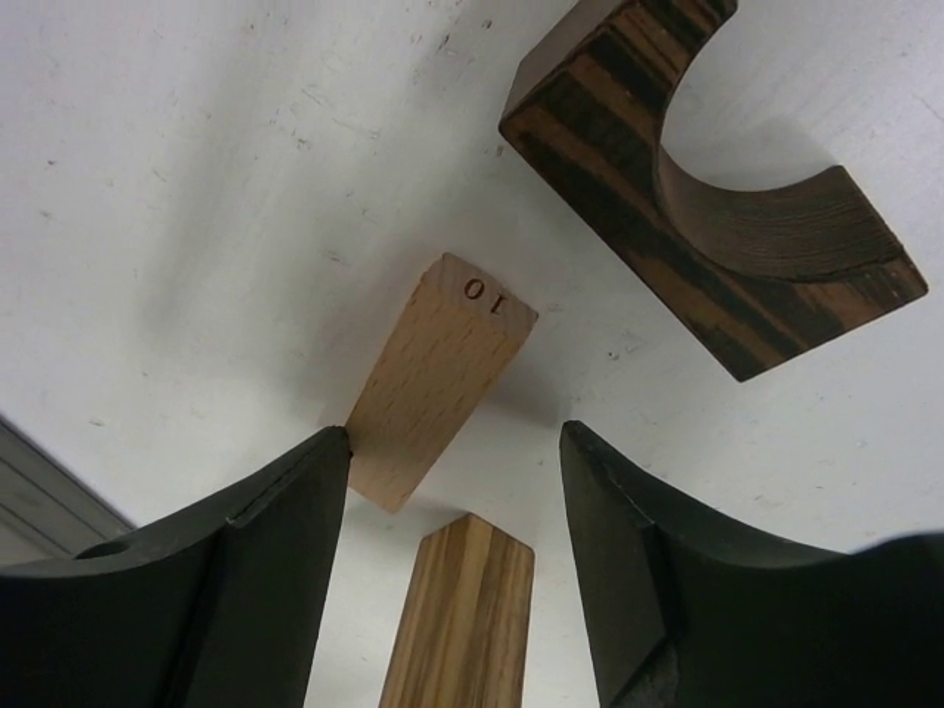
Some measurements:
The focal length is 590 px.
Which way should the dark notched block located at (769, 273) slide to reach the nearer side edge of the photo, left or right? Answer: right
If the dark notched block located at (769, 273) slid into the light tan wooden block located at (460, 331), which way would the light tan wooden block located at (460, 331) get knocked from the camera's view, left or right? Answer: left
